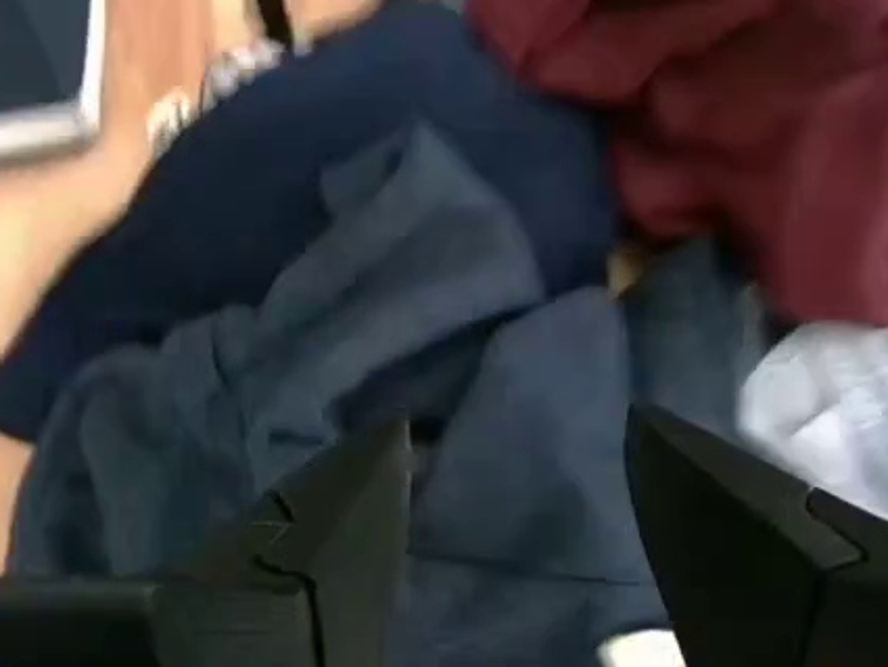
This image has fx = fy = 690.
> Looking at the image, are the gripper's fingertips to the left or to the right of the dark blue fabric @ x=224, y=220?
Right
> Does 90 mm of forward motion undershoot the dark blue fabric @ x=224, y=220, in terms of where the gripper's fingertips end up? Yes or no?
Yes
